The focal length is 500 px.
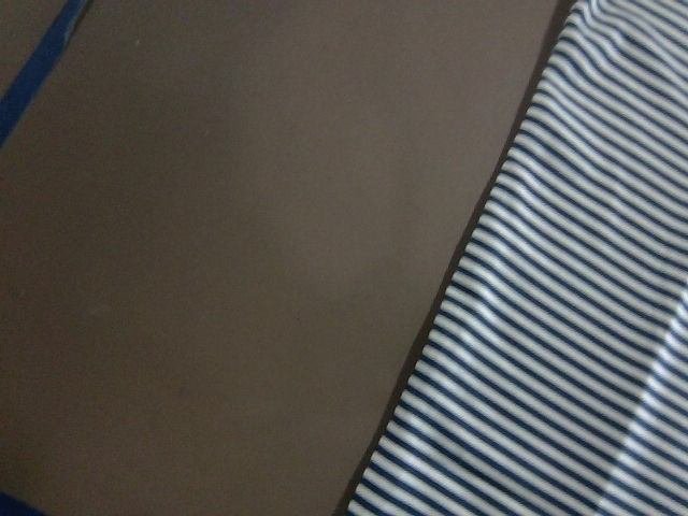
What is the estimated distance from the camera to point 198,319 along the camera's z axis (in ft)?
0.72

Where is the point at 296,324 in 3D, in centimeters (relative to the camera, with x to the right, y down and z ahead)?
(-2.2, 2.8, 22.5)

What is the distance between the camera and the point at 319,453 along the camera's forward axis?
0.22 metres

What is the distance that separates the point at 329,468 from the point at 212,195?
0.13 m

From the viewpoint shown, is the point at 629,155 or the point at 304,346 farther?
the point at 629,155

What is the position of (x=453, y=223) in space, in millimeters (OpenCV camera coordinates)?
(53, -19, 244)

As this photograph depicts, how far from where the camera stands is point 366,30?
9.83 inches

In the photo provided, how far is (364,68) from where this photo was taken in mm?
247

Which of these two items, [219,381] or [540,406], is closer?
[219,381]

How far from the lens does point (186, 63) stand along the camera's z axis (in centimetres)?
23.5

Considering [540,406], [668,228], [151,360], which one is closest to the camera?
[151,360]

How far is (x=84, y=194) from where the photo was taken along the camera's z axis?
0.722ft

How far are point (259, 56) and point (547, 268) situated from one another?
17.5 centimetres

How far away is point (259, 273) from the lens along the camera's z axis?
0.23m

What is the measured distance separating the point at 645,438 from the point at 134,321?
0.25m

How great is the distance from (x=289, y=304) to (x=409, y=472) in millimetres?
93

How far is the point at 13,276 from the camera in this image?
0.21 metres

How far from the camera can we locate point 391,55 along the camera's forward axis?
0.820 ft

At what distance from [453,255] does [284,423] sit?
4.35 inches

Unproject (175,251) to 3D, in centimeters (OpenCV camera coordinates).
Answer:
(-7.5, -0.4, 22.2)

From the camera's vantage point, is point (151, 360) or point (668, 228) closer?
point (151, 360)

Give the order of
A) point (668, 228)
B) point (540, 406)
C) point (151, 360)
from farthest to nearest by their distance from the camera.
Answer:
point (668, 228), point (540, 406), point (151, 360)
